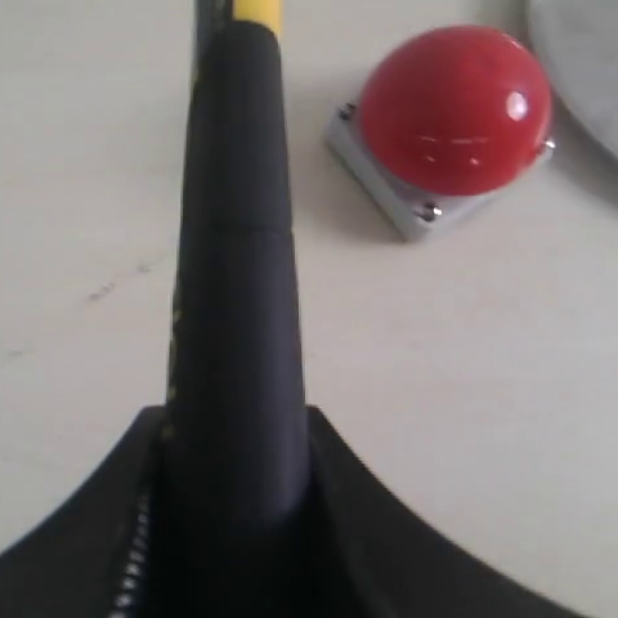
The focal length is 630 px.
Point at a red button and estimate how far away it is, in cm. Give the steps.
Pixel: (456, 106)
Opposite edges: (395, 174), (522, 47)
Size in the image = sqrt((522 - 395)**2 + (174 - 47)**2) = 180 px
True size ~ 8.1 cm
Distance from the camera = focal length * true size / size in the image = 630 * 8.1 / 180 = 28.4 cm
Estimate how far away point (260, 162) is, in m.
0.113
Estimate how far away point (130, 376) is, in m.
0.314
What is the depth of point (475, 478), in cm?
29.7
